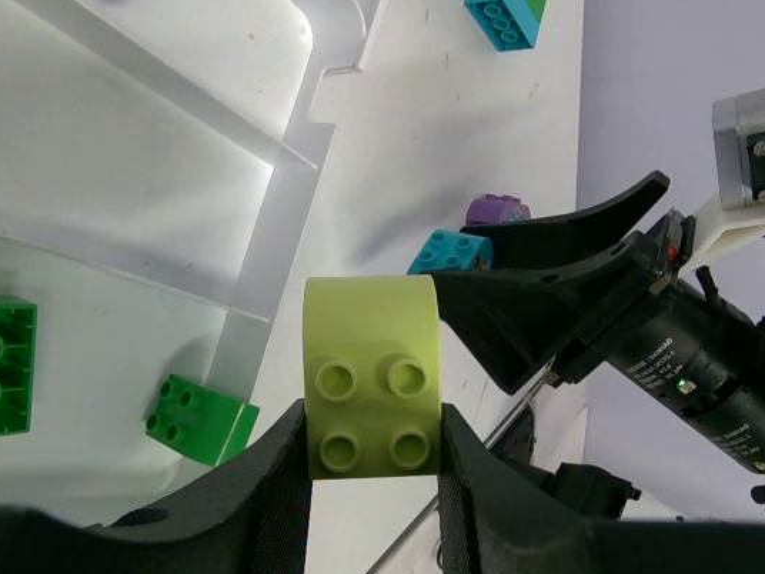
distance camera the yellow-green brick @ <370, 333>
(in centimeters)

About 13.1 cm

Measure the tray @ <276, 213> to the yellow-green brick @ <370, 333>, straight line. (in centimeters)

About 17.9 cm

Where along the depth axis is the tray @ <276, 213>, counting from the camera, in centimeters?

About 28.7 cm

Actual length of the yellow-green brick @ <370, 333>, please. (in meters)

About 0.048 m

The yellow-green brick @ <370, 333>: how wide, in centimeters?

About 3.2 cm

